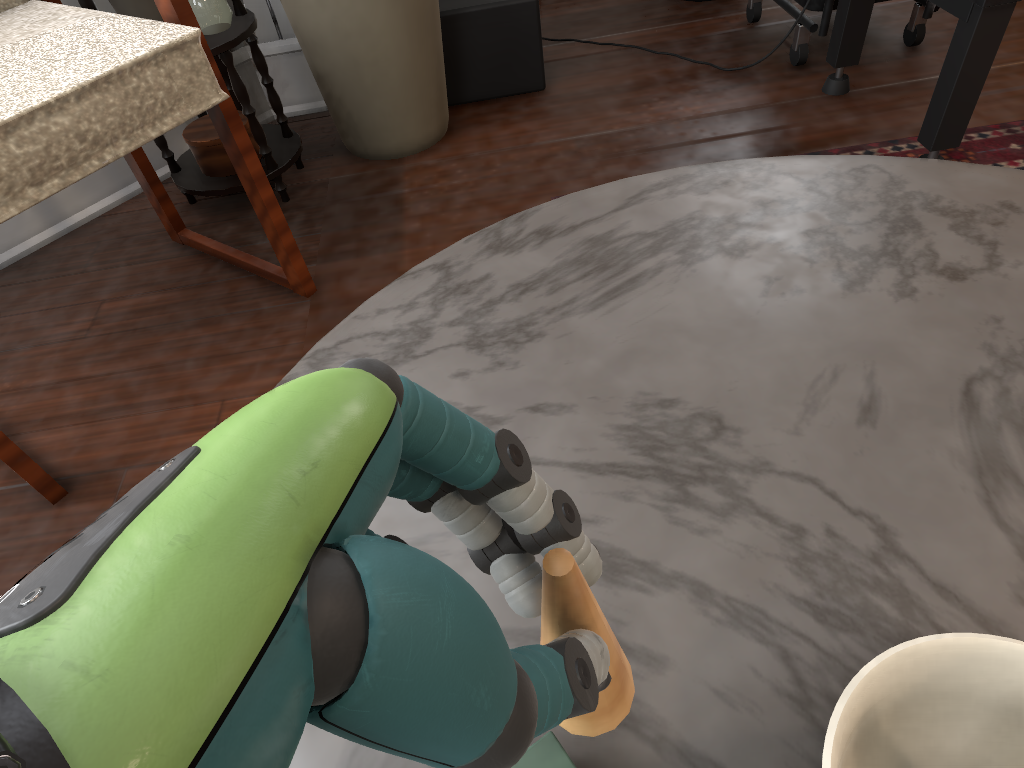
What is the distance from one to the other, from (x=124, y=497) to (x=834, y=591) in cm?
28.1

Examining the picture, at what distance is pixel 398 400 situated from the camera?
0.472 feet

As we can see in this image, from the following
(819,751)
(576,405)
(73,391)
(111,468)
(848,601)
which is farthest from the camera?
(73,391)

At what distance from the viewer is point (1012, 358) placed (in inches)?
14.24

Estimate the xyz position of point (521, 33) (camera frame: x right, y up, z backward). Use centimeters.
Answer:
(2.3, 83.3, -157.8)

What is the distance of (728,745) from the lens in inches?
9.94

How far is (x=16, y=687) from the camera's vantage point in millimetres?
67

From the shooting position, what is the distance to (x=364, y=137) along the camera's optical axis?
4.904ft

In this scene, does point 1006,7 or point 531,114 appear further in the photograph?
point 531,114

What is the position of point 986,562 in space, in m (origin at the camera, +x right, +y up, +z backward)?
(0.206, -0.077, -0.288)

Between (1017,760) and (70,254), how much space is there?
1686 millimetres

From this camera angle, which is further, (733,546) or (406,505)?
(406,505)

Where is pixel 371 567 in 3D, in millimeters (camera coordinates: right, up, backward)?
(-21, -27, -97)

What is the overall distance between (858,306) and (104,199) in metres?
1.647

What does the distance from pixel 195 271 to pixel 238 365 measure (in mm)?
330

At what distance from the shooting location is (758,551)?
30.4cm

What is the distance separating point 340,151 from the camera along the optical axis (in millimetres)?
1595

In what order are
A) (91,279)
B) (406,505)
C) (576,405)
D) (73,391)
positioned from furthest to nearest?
(91,279), (73,391), (576,405), (406,505)

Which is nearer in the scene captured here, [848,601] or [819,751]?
[819,751]

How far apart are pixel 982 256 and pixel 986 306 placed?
0.049 meters

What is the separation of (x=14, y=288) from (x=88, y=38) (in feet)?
2.368

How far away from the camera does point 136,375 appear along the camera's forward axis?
1.128 m

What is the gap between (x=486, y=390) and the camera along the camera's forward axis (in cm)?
39.2
